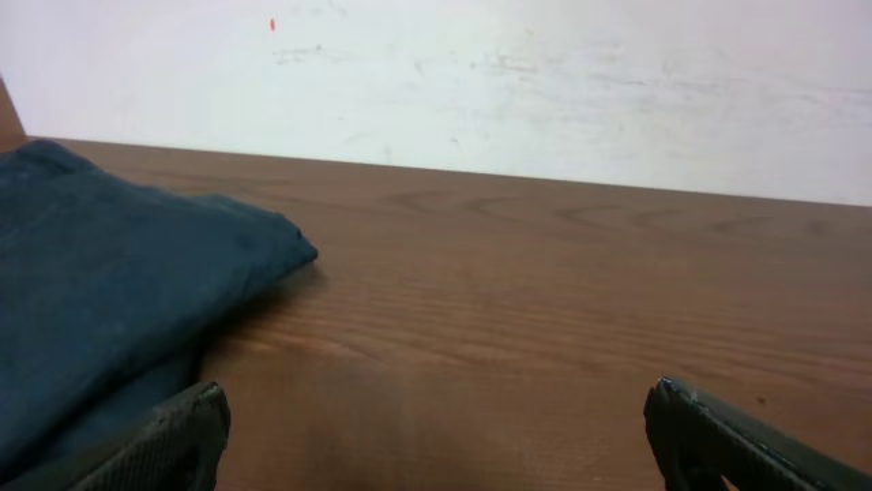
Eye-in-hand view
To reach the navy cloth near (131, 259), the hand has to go left.
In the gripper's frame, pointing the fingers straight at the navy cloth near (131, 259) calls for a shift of 0.18m left and 0.04m down.
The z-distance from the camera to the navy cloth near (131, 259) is 0.25m.
